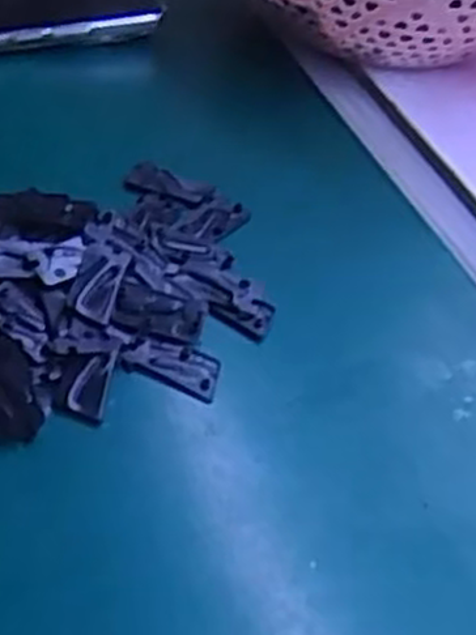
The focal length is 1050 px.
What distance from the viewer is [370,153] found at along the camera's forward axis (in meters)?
0.467

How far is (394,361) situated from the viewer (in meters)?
0.376

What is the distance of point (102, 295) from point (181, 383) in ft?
0.138

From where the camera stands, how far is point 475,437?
362 millimetres

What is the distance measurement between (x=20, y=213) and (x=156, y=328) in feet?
0.247

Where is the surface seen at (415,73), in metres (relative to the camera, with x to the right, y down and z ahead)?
(0.086, -0.119, 0.512)

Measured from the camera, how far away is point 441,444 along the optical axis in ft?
1.168

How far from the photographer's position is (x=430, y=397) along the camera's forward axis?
1.208 feet

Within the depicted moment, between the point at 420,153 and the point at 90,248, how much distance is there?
16.9 centimetres

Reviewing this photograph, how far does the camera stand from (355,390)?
0.363m

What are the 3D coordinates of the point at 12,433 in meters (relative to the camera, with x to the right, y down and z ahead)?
(-0.071, 0.036, 0.330)

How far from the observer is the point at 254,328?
381mm

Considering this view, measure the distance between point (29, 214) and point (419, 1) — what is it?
19.0 cm

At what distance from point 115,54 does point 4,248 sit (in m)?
0.177

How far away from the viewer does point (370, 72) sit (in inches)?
20.06

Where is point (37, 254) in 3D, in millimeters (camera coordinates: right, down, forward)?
(-72, -23, 373)

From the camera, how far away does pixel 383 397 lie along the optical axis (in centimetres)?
36.4

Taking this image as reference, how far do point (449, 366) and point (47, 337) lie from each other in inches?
5.52
